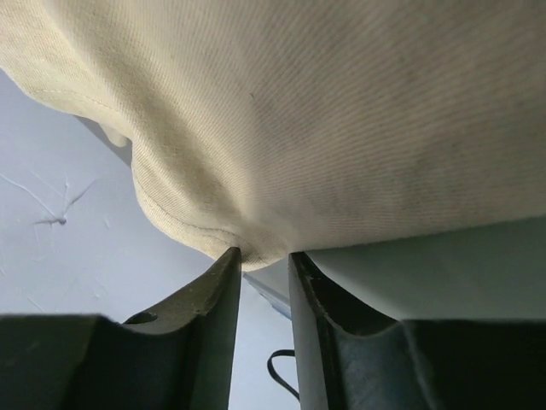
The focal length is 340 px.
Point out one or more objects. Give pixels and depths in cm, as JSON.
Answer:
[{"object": "beige hem", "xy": [257, 248], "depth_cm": 14.7}]

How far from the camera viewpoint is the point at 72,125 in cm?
43.1

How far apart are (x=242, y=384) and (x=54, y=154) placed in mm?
454

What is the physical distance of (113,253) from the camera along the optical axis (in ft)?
1.518

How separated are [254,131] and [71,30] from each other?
0.059m

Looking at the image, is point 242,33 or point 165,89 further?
point 165,89

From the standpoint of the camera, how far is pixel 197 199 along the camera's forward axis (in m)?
0.124

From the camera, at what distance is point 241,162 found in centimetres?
10.1

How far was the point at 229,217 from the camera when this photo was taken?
13.3cm

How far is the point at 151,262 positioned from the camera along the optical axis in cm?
48.4

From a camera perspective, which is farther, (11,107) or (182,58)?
(11,107)

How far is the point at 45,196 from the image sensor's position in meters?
0.426

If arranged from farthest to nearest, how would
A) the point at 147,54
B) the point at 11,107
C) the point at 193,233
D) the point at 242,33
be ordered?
the point at 11,107
the point at 193,233
the point at 147,54
the point at 242,33

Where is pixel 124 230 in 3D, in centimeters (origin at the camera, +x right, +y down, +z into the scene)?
(-20.8, 3.1, 46.7)

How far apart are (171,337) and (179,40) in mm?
63

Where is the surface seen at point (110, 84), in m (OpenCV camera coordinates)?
(-0.049, -0.037, 0.099)

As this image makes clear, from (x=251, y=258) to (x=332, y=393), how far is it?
3.67 inches

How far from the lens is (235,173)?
10.8cm
